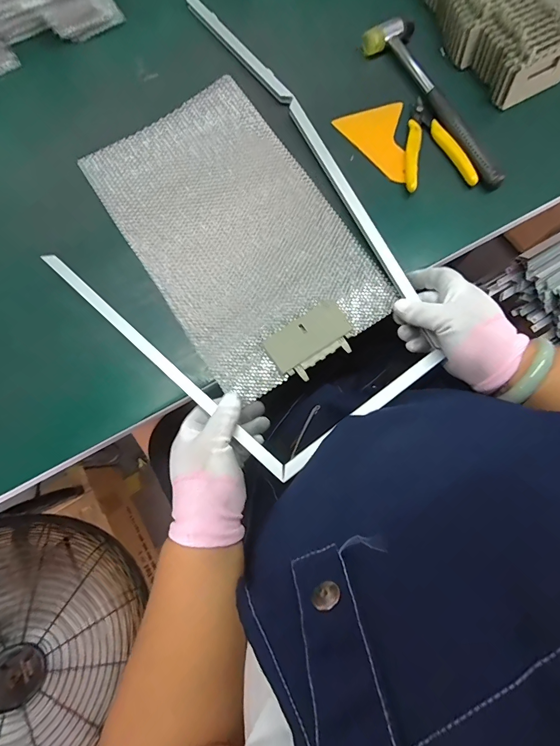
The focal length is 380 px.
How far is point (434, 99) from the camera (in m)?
0.422
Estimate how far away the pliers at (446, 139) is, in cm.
42.6
